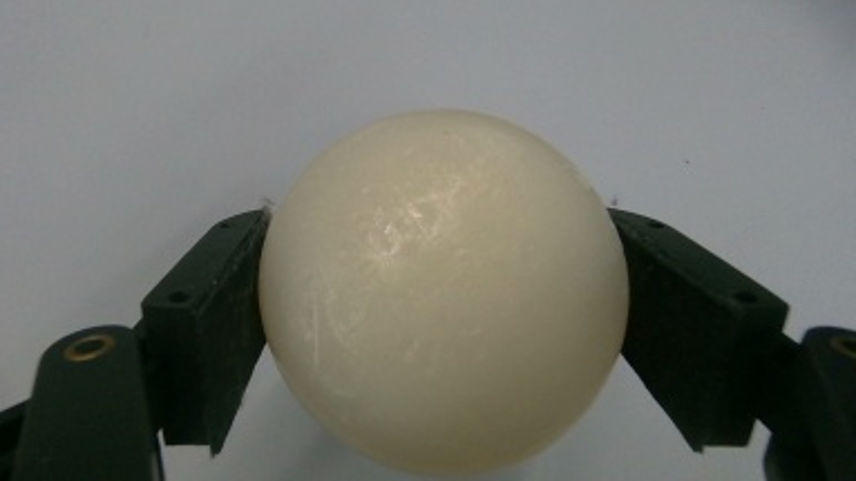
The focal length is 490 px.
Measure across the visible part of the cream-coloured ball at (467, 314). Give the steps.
Physical size ≈ 6.1 cm
Endpoints: (314, 161), (573, 421)
Apparent size = sqrt((573 - 314)^2 + (421 - 161)^2) = 367 px
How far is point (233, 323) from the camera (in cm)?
7.7
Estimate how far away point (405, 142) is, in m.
0.083
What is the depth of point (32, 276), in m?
0.160
